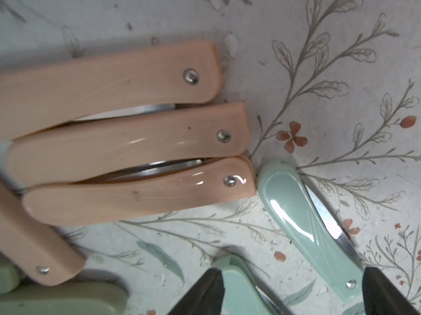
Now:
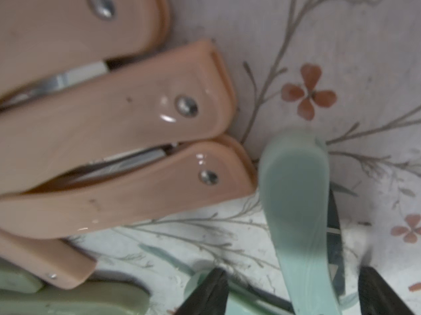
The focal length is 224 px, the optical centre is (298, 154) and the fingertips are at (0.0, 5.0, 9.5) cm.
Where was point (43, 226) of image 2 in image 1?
[73, 212]
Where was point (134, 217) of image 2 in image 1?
[159, 209]
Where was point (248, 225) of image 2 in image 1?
[237, 224]
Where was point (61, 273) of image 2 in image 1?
[56, 266]
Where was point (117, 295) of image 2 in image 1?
[99, 293]
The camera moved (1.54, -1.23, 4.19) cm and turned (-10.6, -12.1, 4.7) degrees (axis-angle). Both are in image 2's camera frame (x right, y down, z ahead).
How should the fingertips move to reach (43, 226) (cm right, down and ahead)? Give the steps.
Match in image 1: (73, 212)
Lens distortion: small
Corrected for the turn = (73, 212) rotated by (10.6, 12.1, -4.7) degrees = (160, 177)
Parallax in x = 160 - 43 = 117 px
Pixels from centre = 160 - 298 = -138 px
Depth = (focal length * move right - pixels from centre * move ahead) / parallax = (224 * 1.54 - (-138) * 4.19) / 117 = (344.96 - (-578.22)) / 117 = 923.18 / 117 = 7.9 cm
Right of the camera = (x - centre x) * depth / focal length = (43 - 298) * 7.9 / 224 = -9.0 cm
Down from the camera = (y - centre y) * depth / focal length = (226 - 154) * 7.9 / 224 = 2.5 cm
From the fingertips = (right, down, depth) - fingertips = (-9.0, 2.5, 7.9) - (0.0, 5.0, 9.5) = (-9.0, -2.5, -1.6) cm
Would closing now pinch that exact spot? no
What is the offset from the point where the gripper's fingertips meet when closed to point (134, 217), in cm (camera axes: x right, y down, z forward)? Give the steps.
Match in image 1: (159, 209)
Lens distortion: small
Corrected for the turn = (159, 209) rotated by (10.6, 12.1, -4.7) degrees = (223, 171)
Parallax in x = 223 - 134 = 89 px
Pixels from centre = 223 - 298 = -75 px
Depth = (focal length * move right - pixels from centre * move ahead) / parallax = (224 * 1.54 - (-75) * 4.19) / 89 = (344.96 - (-314.25)) / 89 = 659.21 / 89 = 7.4 cm
Right of the camera = (x - centre x) * depth / focal length = (134 - 298) * 7.4 / 224 = -5.4 cm
Down from the camera = (y - centre y) * depth / focal length = (217 - 154) * 7.4 / 224 = 2.1 cm
From the fingertips = (right, down, depth) - fingertips = (-5.4, 2.1, 7.4) - (0.0, 5.0, 9.5) = (-5.4, -2.9, -2.1) cm
Would closing now pinch that exact spot? no
